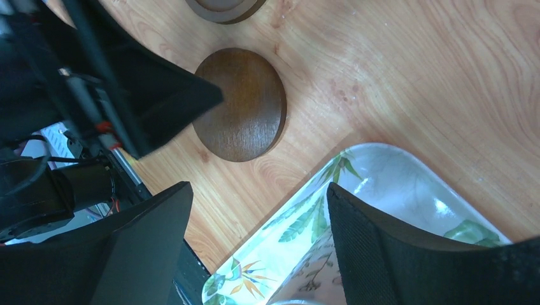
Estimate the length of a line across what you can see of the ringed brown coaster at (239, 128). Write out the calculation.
True size ≈ 10.8 cm
Edge pixels: (237, 161), (243, 50)
Size in pixels = √((243 − 237)² + (161 − 50)²) = 111 px
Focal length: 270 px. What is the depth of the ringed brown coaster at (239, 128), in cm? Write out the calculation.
Distance = focal length × true size / size in pixels = 270 × 10.8 / 111 = 26.3 cm
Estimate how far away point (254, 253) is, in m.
0.298
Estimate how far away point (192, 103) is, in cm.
20.1
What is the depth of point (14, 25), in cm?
13.7
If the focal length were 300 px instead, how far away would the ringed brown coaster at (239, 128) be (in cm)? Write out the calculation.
Distance = focal length × true size / size in pixels = 300 × 10.8 / 111 = 29.2 cm
